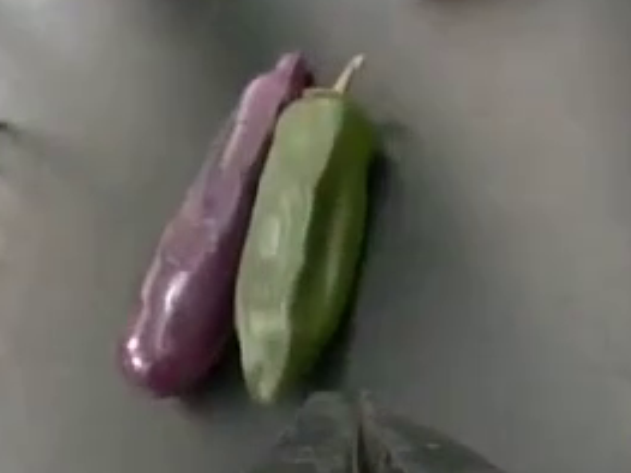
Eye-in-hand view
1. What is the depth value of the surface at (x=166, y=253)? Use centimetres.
30.9 centimetres
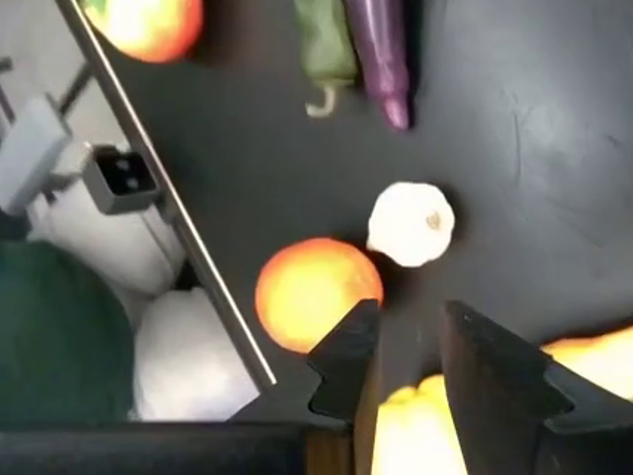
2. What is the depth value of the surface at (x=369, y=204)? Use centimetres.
31.1 centimetres
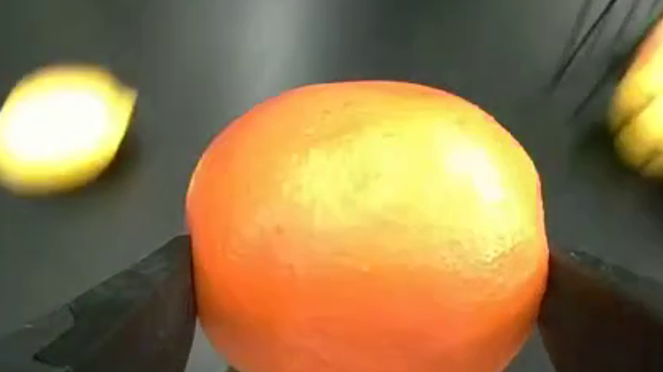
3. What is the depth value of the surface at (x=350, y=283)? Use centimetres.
8.4 centimetres
